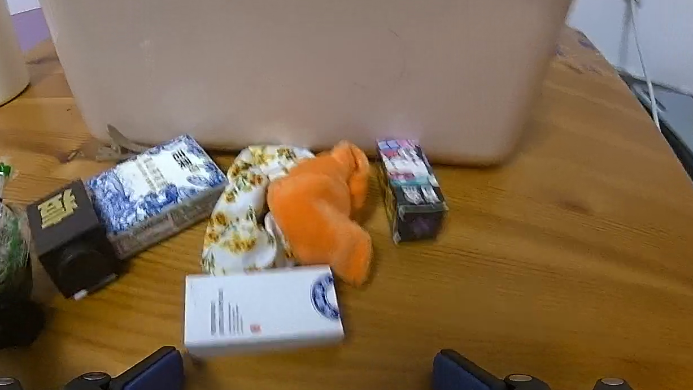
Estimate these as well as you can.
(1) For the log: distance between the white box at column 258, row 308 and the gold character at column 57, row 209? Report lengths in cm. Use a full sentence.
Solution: Going straight from the white box at column 258, row 308 to the gold character at column 57, row 209 covers 10.2cm.
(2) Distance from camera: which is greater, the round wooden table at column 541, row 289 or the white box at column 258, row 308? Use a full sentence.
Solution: Of the round wooden table at column 541, row 289 and the white box at column 258, row 308, the camera is farther from the round wooden table.
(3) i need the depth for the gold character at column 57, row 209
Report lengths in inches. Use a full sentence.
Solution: The camera is separated from the gold character at column 57, row 209 by 6.4in.
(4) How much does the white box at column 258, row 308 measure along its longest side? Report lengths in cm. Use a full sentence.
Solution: The true length of the white box at column 258, row 308, not its pixel size, is 5.7cm.
